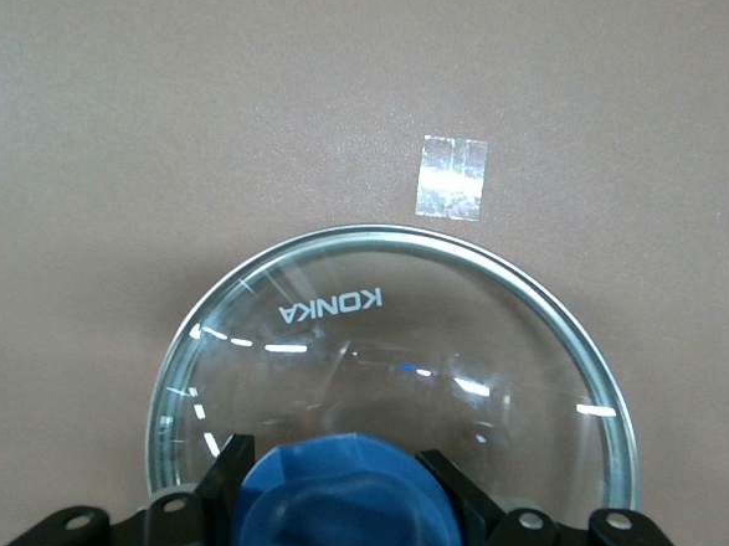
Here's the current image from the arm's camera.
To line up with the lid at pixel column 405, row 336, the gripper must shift right.
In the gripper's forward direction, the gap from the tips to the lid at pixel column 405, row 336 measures 1.6 cm.
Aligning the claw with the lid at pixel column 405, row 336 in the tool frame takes 2.4 cm to the right and 3.9 cm up.
